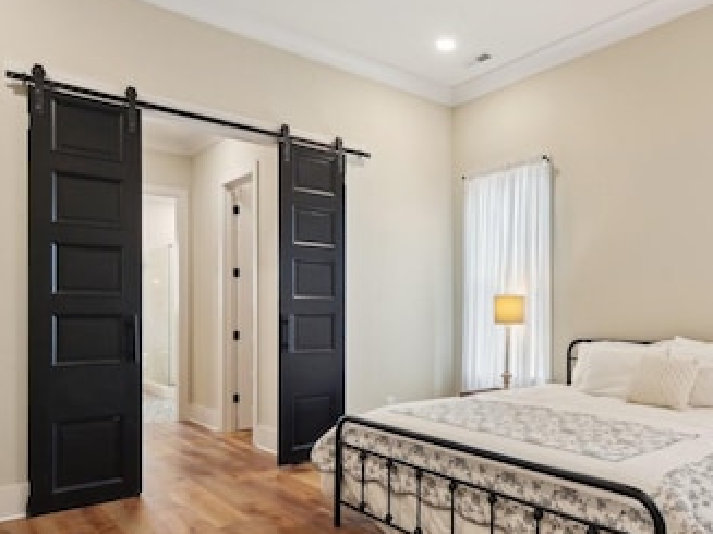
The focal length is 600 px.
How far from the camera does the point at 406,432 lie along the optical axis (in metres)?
2.75

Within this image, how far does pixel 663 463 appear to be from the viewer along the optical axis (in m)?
1.94

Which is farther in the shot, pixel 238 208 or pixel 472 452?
pixel 238 208

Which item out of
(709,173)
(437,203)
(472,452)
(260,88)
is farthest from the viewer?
(437,203)

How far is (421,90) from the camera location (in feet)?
18.1

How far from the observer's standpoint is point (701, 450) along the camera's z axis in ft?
6.84

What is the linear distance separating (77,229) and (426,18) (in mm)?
2649

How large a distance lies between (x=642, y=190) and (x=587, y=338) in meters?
1.14

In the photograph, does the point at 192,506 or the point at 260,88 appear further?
the point at 260,88

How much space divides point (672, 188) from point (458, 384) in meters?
2.63

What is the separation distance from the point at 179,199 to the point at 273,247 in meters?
2.00

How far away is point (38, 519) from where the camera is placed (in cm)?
363

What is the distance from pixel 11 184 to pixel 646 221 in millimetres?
3834

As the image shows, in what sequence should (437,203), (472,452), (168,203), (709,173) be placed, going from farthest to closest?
(168,203) > (437,203) > (709,173) > (472,452)

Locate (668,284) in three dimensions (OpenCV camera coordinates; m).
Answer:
(2.08, 0.11, 3.73)

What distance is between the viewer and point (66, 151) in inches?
154

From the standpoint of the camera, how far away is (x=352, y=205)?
16.7 ft

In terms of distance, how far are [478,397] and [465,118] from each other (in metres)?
2.98

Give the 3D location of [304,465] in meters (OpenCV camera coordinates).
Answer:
(-0.36, 1.51, 4.62)

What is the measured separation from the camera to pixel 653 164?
12.7ft

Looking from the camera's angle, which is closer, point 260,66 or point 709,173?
point 709,173

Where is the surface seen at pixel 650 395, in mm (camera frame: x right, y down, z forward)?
(1637, 712, 3075)

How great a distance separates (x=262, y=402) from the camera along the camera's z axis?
17.4ft
